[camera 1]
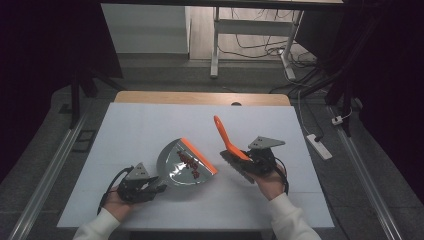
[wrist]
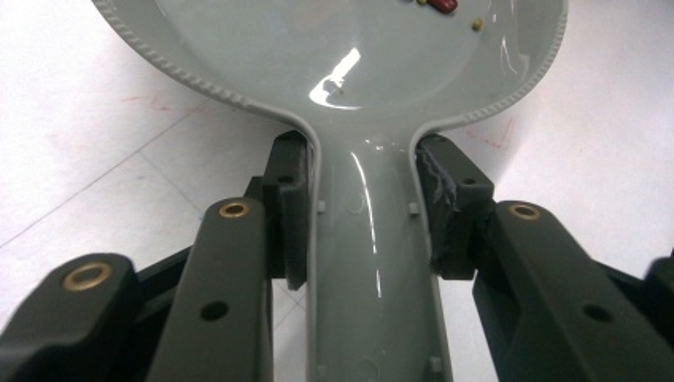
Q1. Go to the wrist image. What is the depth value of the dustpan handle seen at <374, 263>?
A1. approx. 83 mm

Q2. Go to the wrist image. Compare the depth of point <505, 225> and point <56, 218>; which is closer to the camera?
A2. point <505, 225>

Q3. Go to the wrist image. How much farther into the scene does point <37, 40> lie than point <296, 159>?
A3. approx. 78 mm

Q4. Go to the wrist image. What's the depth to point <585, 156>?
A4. approx. 168 mm

